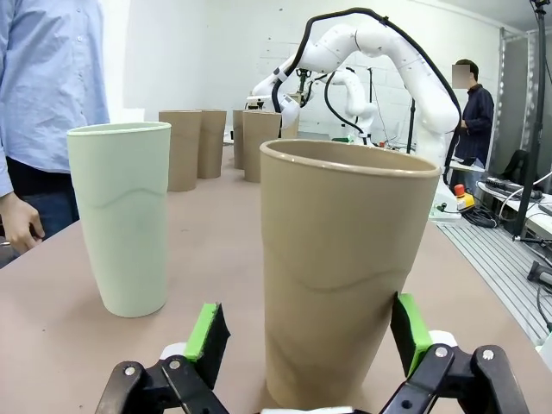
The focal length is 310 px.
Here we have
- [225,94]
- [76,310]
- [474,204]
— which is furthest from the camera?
[225,94]

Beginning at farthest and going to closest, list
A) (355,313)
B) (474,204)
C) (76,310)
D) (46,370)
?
(474,204) > (76,310) > (46,370) > (355,313)

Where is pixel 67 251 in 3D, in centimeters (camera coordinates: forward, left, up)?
(34.4, 27.3, -5.1)

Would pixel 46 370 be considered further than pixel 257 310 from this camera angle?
No

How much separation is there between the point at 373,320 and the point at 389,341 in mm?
127

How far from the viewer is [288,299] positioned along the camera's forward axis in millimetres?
143

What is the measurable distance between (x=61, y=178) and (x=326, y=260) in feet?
2.371

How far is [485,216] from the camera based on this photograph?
1011 millimetres

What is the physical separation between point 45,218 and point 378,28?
102.7 centimetres

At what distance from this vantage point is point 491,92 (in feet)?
10.503

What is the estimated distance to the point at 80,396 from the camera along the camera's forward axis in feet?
0.516

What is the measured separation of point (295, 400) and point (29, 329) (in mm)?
234

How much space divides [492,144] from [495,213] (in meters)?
3.201

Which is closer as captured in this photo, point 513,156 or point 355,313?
point 355,313

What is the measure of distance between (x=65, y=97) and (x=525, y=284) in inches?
45.60

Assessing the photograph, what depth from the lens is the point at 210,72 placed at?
3.358 m

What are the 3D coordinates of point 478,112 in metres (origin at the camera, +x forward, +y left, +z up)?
(2.069, -1.624, 0.804)

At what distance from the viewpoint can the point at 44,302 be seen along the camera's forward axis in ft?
0.792

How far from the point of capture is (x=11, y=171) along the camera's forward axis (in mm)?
511

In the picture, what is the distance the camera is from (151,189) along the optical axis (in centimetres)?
22.6

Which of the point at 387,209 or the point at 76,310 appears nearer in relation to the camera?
the point at 387,209

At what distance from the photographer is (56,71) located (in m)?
0.519

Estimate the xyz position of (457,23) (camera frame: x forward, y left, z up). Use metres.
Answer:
(2.927, -2.254, 2.352)
